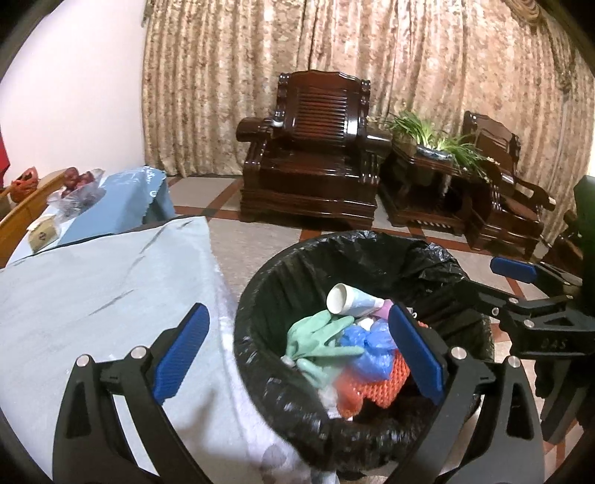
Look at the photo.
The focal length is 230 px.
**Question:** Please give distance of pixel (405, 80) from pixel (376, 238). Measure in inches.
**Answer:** 69.6 inches

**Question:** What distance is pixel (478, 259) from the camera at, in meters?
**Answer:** 1.205 meters

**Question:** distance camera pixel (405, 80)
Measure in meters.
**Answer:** 1.335 meters

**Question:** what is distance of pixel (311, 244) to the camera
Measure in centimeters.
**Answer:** 36.3 centimeters

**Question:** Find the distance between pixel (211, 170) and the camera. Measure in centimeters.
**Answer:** 208.0 centimeters

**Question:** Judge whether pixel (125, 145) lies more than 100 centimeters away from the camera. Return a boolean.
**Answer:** true

